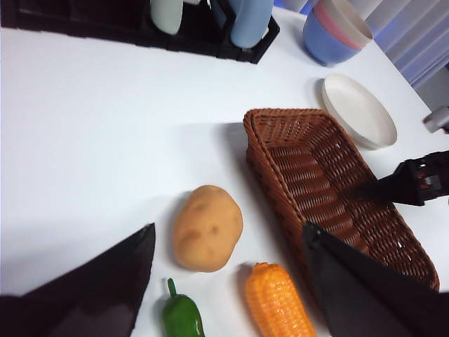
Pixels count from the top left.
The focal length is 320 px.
**Say how the jaws should travel, in their own frame, to arrive at the corn. [inches]**
right 1.6 inches, down 5.6 inches, forward 4.5 inches

**Sideways distance, fingertips to the basket at <307, 165> (inches)?**
right 4.7 inches

**Exercise: find the lateral displacement from the fingertips to the potato. [inches]**
left 0.8 inches

**In the direction the gripper is pointing, how far off is the potato (inches)?**
5.9 inches

**Tell me whether the jaws would still fall short of the basket at <307, 165> once pushed 9 inches along their axis.**
yes

